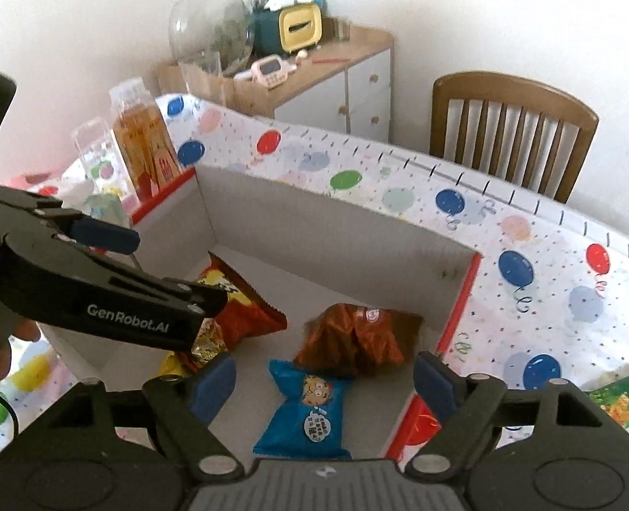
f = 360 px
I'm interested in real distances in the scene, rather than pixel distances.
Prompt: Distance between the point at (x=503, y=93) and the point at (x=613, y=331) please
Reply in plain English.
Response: 0.686 m or so.

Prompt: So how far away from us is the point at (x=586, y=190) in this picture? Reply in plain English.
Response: 0.888 m, roughly.

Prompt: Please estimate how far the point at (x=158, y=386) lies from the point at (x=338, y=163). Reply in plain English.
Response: 0.462 m or so.

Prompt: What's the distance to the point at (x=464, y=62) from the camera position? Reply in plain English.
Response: I'd say 0.892 m.

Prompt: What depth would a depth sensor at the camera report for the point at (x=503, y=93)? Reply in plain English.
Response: Maybe 0.744 m.

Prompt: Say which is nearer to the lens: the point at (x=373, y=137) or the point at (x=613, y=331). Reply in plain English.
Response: Looks like the point at (x=613, y=331).

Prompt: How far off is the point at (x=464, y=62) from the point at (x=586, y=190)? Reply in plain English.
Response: Roughly 0.546 m in a straight line.

